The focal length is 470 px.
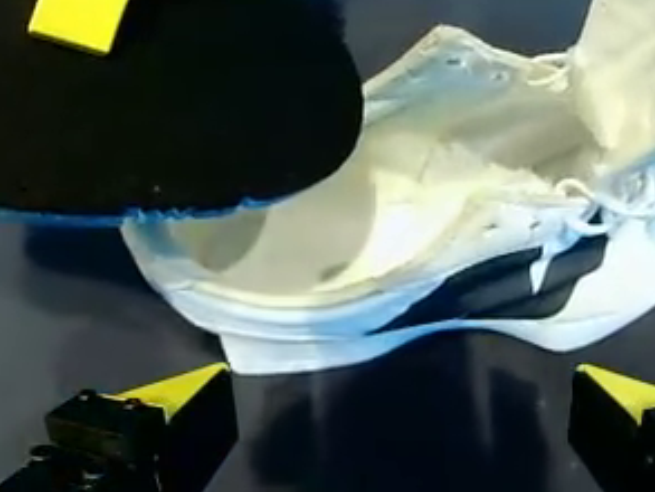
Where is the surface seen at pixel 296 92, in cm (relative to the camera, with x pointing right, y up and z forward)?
(-0.9, 3.8, 11.4)

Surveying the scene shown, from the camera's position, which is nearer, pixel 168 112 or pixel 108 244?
pixel 168 112

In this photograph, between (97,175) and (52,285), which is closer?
(97,175)

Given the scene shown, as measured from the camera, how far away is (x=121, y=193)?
0.09 metres

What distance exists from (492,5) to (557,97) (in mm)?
184

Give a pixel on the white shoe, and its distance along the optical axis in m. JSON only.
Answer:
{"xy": [521, 209], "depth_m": 0.123}

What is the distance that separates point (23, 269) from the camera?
26.5 centimetres

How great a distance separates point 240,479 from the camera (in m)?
0.21

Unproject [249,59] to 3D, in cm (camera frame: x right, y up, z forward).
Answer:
(-2.1, 4.5, 11.0)

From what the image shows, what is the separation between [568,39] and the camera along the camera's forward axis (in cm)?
27.1

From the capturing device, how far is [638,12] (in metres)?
0.11

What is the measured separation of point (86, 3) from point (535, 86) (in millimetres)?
140

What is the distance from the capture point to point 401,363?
0.22 m

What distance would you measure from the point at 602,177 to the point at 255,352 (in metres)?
0.16

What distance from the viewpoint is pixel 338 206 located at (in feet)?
0.66

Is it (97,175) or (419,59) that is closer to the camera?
(97,175)

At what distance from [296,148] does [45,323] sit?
0.23 m

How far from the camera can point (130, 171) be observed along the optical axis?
9.0 cm
